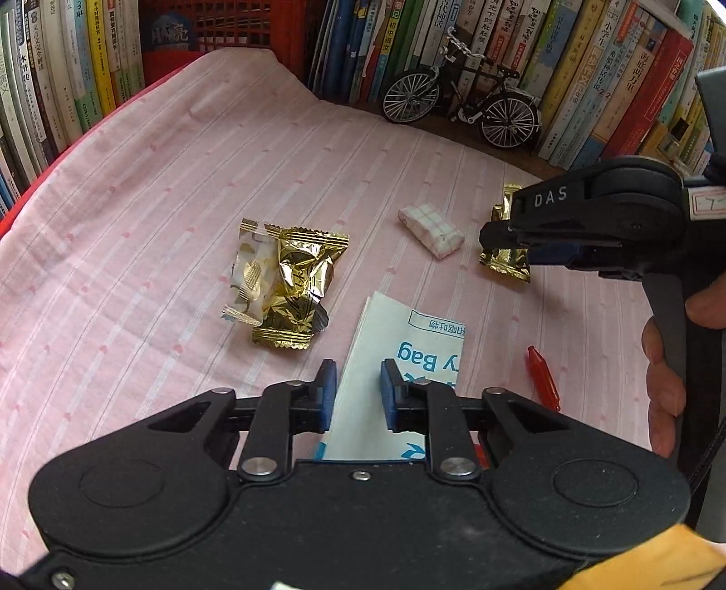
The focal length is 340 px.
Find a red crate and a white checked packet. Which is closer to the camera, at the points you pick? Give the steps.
Red crate: at (218, 27), depth ~ 26.4 cm
White checked packet: at (431, 229), depth ~ 22.1 cm
Depths: 22.1 < 26.4
Closer to the camera: white checked packet
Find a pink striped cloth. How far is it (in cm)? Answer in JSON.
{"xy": [135, 226], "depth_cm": 20.0}
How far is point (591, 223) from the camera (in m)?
0.112
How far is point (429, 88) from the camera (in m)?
0.287
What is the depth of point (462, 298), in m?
0.211
